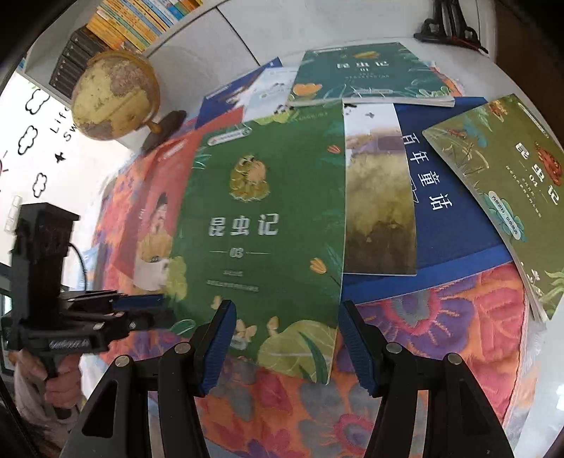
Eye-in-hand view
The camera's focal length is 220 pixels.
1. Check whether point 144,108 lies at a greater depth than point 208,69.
No.
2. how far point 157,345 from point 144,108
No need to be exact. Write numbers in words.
Thirty-nine centimetres.
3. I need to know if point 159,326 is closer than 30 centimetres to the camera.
Yes.
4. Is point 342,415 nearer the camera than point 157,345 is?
Yes.
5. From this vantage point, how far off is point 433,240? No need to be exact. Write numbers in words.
Twelve centimetres.
